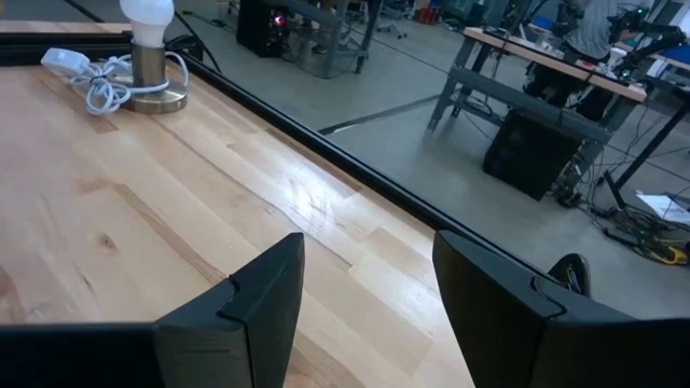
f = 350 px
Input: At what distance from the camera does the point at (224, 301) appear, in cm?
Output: 6.6
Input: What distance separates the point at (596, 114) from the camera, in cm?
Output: 234.2
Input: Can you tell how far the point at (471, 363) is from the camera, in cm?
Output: 8.4
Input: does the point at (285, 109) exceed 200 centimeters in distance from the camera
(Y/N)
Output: Y
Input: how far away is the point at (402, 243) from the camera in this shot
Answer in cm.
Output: 38.7
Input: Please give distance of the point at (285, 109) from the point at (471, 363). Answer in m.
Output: 2.439
